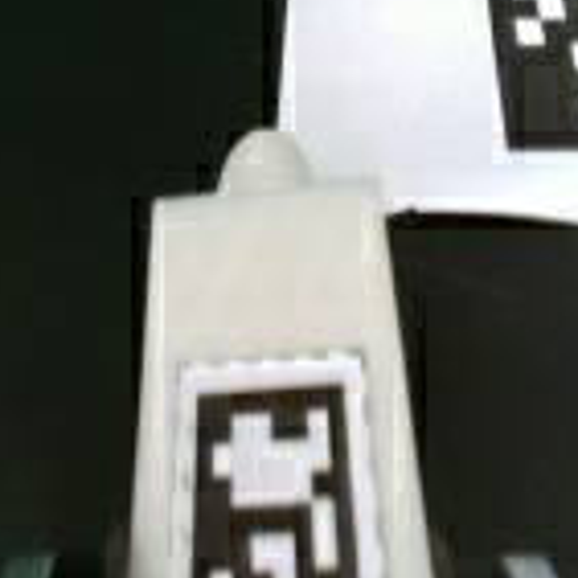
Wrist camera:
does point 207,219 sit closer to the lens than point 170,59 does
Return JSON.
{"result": true}
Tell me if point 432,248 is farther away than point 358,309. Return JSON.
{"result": true}
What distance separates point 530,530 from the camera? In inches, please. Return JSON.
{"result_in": 4.4}
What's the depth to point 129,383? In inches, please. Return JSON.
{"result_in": 5.0}
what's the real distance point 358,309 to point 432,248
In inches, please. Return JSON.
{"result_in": 2.4}
